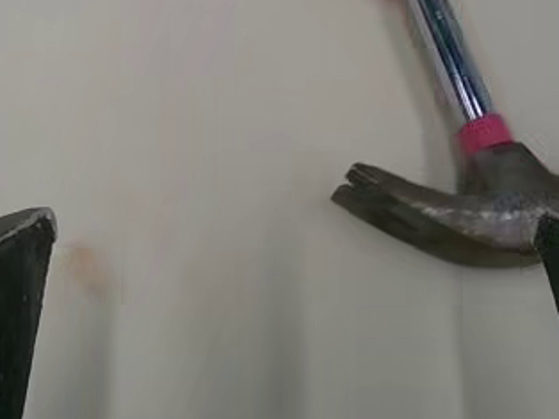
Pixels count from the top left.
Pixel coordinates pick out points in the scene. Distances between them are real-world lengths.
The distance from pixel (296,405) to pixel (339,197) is 4.6 cm.
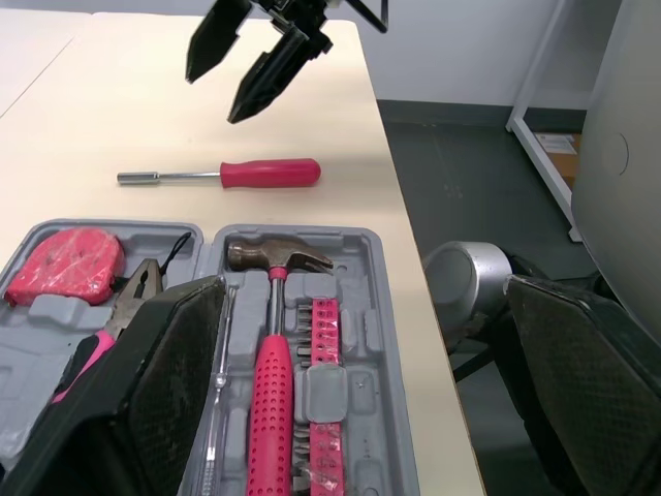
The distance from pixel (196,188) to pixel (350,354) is 20.7 cm.
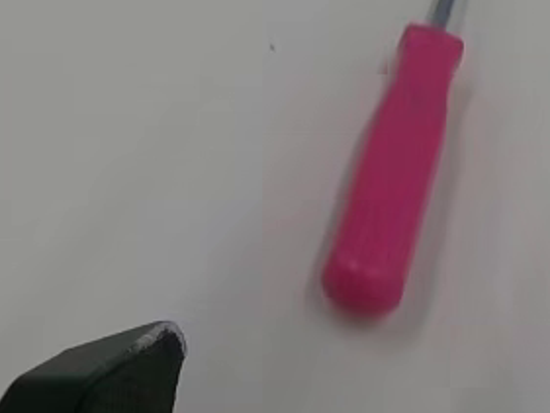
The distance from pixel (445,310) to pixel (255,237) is 5.1 cm.
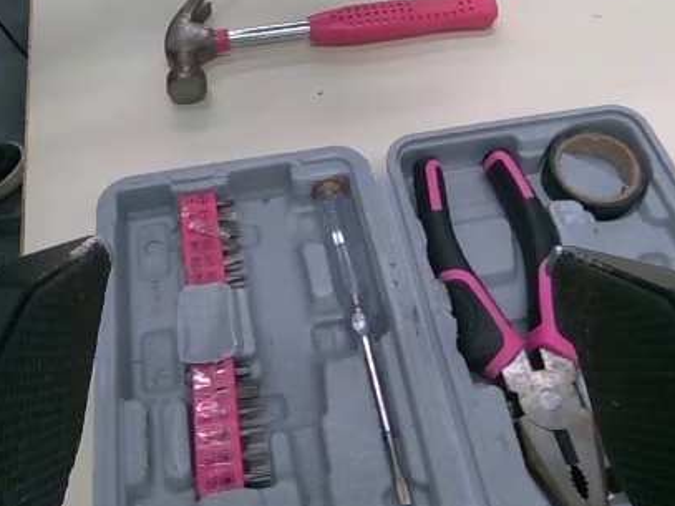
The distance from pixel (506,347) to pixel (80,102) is 24.1 cm.
